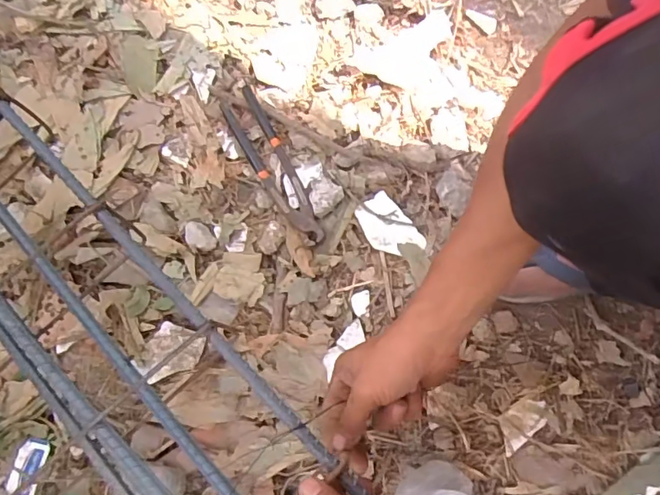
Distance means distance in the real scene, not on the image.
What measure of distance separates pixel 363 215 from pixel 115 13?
0.410 m

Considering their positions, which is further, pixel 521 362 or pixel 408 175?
pixel 408 175

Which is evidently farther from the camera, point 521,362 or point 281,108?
point 281,108

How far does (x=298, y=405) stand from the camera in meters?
0.528

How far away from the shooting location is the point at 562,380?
1.701 feet

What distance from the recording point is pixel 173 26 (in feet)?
2.184

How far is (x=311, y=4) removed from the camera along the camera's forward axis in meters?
0.665

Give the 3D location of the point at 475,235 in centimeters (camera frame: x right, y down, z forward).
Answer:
(10.9, -0.9, 38.6)

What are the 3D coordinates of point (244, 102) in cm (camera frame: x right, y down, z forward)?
(-10.4, -17.7, 63.6)

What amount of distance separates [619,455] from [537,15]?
1.685 ft

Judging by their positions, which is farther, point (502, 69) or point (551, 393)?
point (502, 69)

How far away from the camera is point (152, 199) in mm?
616

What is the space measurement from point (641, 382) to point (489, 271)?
25.6cm

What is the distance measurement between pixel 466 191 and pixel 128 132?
405mm

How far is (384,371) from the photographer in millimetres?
407

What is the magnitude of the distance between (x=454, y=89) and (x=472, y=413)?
0.375 m

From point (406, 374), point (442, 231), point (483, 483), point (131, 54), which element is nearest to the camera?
point (406, 374)

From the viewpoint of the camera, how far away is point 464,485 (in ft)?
1.598

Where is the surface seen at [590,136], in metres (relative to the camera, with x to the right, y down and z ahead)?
(0.092, -0.039, 0.180)

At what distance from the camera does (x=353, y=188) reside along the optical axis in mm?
591

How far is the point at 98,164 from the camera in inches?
24.31

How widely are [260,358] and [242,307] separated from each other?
0.058 meters

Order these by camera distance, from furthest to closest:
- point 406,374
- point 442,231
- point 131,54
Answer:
point 131,54, point 442,231, point 406,374
